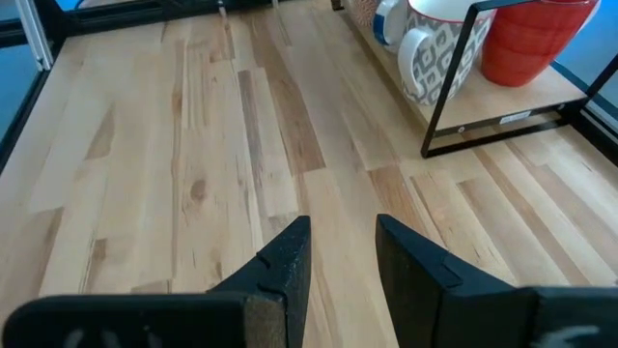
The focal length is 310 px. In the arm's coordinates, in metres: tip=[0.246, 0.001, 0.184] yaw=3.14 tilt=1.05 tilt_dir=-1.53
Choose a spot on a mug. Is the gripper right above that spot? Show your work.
Mug: at (432, 24)
Spot straight below the gripper: (344, 345)
Error right in the image ≈ 0.094 m
Error up in the image ≈ 0.234 m
Image right, in the arm's axes = (cos(yaw), sin(yaw)) = (cos(3.14), sin(3.14)) = (-1.000, 0.002)
Image up, in the arm's axes = (-sin(yaw), cos(yaw)) = (-0.002, -1.000)
Move = error right × image right + error up × image up = 0.094 × (-1.000, 0.002) + 0.234 × (-0.002, -1.000) = (-0.094, -0.234) m
New position = tip + move = (0.246, 0.001) + (-0.094, -0.234) = (0.152, -0.233) m
Distance to move = √((-0.094)² + (-0.234)²) = 0.252 m
Lined up (within 0.02 m)? 0.252 ≥ 0.02, so no
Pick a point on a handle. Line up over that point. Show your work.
Handle: at (417, 37)
Spot straight below the gripper: (344, 345)
Error right in the image ≈ 0.081 m
Error up in the image ≈ 0.228 m
Image right, in the arm's axes = (cos(yaw), sin(yaw)) = (cos(3.14), sin(3.14)) = (-1.000, 0.002)
Image up, in the arm's axes = (-sin(yaw), cos(yaw)) = (-0.002, -1.000)
Move = error right × image right + error up × image up = 0.081 × (-1.000, 0.002) + 0.228 × (-0.002, -1.000) = (-0.081, -0.228) m
New position = tip + move = (0.246, 0.001) + (-0.081, -0.228) = (0.165, -0.227) m
Distance to move = √((-0.081)² + (-0.228)²) = 0.242 m
Lined up to begin with (within 0.02 m)? 0.242 ≥ 0.02, so no
